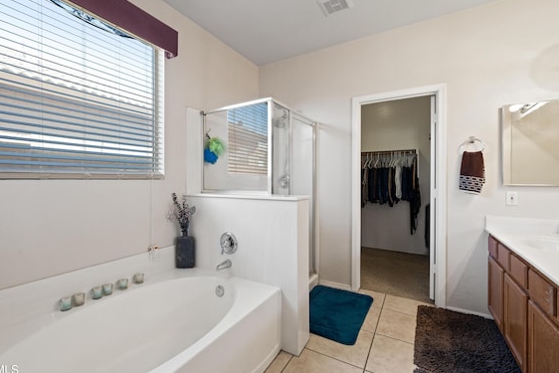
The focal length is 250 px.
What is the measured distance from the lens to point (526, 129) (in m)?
2.11

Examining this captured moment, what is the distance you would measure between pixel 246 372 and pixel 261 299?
38 cm

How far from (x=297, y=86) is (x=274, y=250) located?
6.83 feet

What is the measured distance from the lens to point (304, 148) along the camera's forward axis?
2.84 metres

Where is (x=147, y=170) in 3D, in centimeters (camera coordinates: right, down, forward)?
(-106, -13, 197)

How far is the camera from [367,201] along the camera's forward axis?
178 inches

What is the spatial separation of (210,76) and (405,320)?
9.51 feet

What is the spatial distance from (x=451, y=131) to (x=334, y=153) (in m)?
1.07

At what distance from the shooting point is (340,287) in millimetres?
2895

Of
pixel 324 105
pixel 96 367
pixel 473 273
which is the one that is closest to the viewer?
pixel 96 367

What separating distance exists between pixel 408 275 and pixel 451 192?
4.72 feet

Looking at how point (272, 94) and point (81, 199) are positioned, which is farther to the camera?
point (272, 94)

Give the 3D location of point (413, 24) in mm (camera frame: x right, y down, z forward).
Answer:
(1283, -1570, 2452)

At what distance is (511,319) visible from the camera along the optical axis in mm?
1728

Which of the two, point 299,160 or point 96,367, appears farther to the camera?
point 299,160

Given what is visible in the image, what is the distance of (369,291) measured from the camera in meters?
2.83

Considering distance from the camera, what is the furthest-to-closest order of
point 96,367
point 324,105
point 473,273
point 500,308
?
1. point 324,105
2. point 473,273
3. point 500,308
4. point 96,367

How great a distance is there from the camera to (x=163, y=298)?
1.83 metres

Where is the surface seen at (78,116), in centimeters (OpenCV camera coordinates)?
(-130, -45, 154)

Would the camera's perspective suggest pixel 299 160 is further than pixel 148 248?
Yes

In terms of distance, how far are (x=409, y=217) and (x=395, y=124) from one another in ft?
5.10

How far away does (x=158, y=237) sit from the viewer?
2.06m

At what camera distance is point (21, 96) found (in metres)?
1.30
